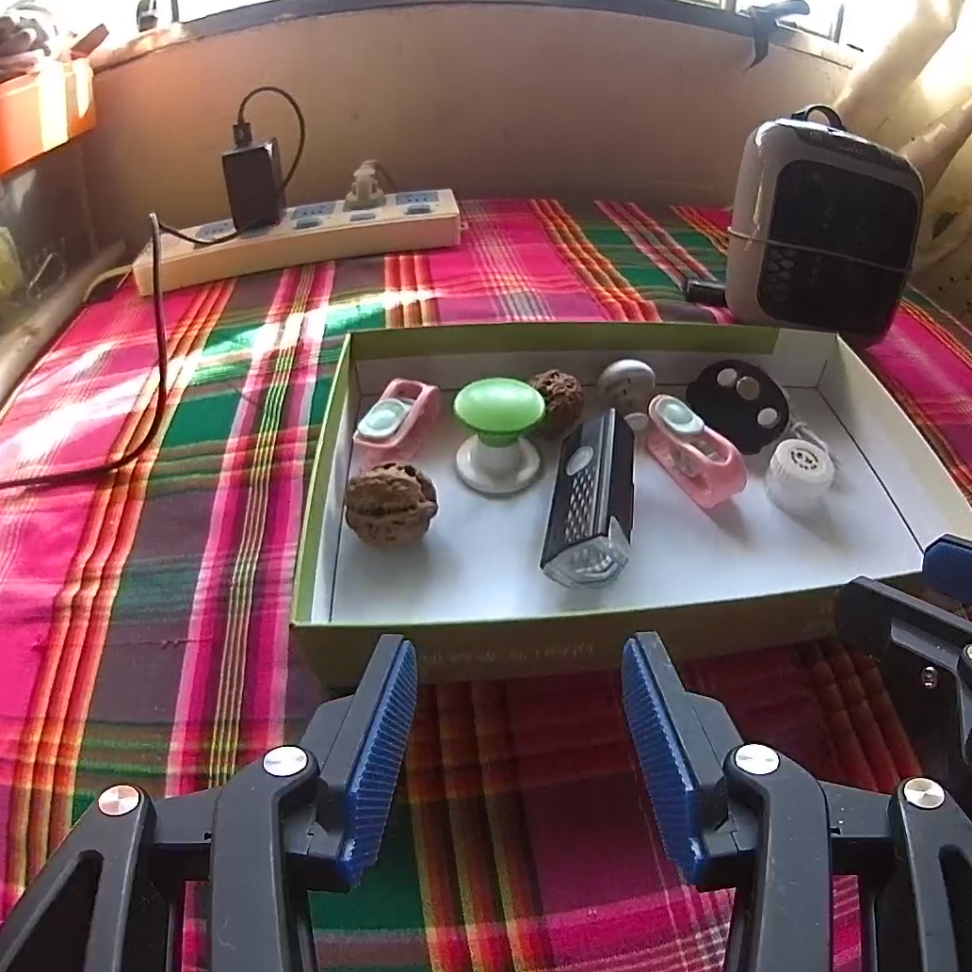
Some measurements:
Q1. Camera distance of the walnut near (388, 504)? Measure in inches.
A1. 7.3 in

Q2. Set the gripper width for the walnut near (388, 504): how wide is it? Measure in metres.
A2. 0.031 m

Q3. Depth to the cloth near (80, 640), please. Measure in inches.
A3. 6.5 in

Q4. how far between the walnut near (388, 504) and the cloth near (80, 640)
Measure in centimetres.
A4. 13.1 cm

